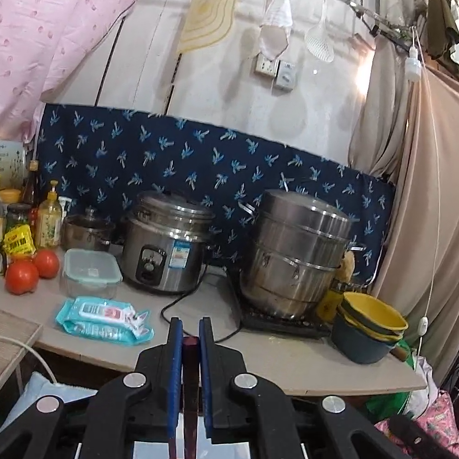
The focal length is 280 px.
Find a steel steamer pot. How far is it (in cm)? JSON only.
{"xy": [167, 237], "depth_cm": 73.3}
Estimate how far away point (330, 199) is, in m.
1.004
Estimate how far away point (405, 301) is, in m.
0.962
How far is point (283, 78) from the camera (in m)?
0.939
